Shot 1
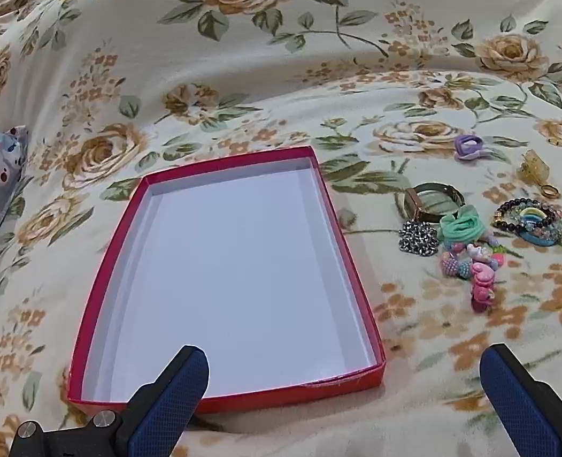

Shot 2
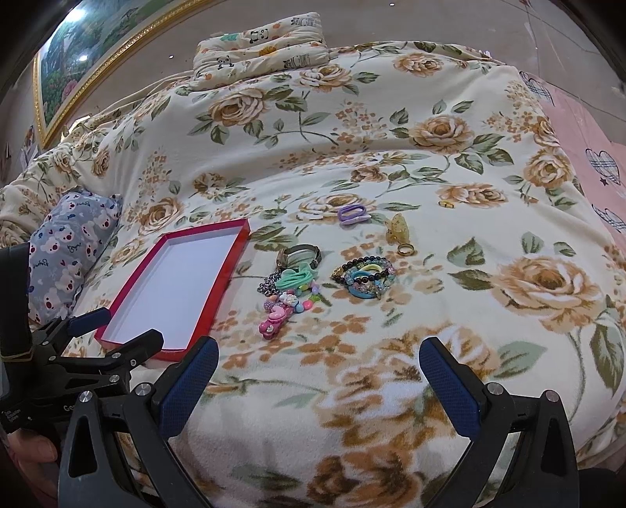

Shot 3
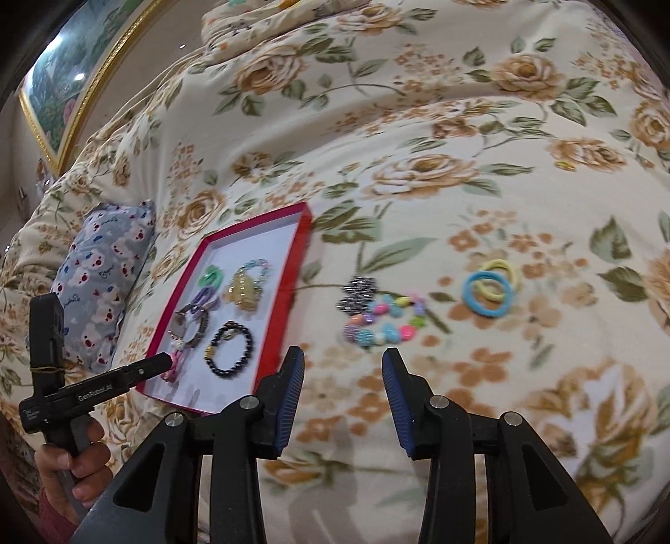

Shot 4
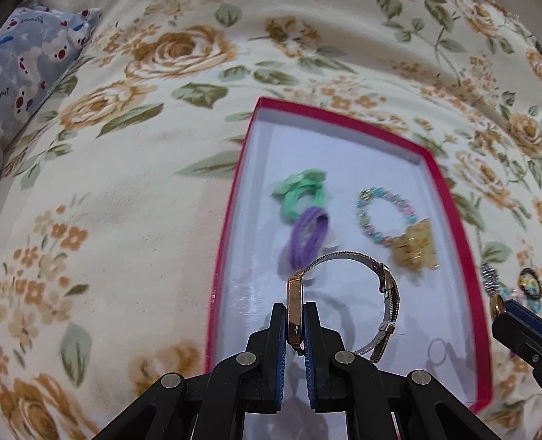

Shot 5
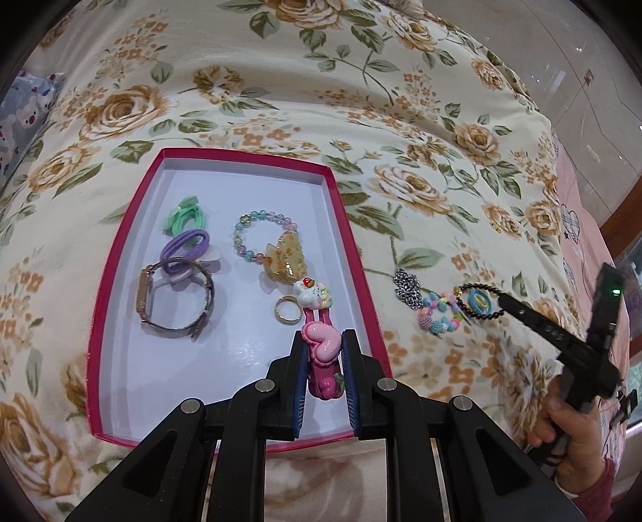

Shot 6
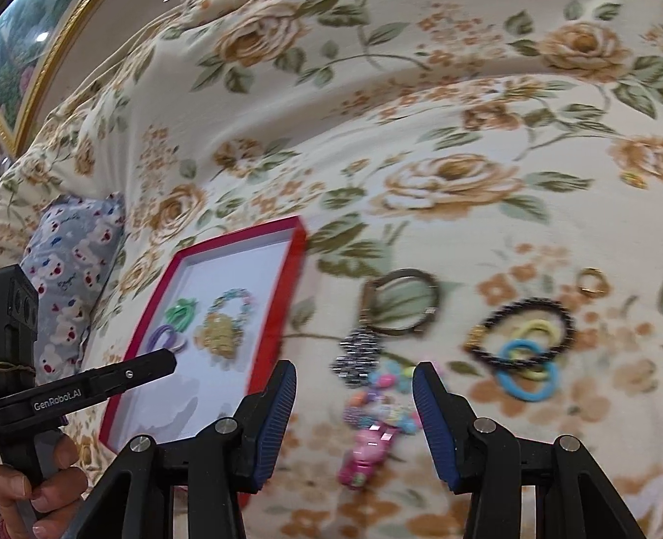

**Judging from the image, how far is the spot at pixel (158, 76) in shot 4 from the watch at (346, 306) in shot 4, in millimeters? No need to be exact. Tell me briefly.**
About 399 mm.

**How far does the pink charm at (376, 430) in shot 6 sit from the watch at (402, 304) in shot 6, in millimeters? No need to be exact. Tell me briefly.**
roughly 103 mm

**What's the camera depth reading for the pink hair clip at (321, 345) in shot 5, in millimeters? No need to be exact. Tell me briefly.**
110 mm, roughly.

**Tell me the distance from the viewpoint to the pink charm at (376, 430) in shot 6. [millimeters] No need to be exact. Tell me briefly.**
Close to 154 mm.

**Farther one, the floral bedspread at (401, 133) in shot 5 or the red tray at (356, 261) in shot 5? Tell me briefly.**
The more distant is the floral bedspread.

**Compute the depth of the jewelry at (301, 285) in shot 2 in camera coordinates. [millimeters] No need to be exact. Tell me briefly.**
That's 291 mm.

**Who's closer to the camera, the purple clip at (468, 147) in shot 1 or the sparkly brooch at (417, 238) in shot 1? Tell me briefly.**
The sparkly brooch is closer to the camera.

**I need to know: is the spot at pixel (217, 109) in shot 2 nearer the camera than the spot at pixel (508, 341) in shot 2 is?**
No.

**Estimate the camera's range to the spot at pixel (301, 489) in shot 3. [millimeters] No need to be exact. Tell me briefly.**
Maybe 122 mm.

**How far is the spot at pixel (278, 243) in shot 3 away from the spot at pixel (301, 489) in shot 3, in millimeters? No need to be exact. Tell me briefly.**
Estimated: 303 mm.

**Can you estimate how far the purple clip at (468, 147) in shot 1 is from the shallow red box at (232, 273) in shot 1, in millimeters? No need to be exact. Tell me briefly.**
Roughly 305 mm.

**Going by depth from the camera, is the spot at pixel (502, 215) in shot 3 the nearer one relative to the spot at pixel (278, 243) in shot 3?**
Yes.

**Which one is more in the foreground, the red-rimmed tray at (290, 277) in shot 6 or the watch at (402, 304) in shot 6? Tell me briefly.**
It looks like the watch is nearer.

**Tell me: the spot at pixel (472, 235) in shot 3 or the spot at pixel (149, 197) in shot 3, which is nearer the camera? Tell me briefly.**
Pretty sure it's the spot at pixel (472, 235) in shot 3.

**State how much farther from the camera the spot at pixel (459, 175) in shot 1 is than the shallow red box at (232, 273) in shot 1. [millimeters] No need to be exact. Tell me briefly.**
My estimate is 51 mm.

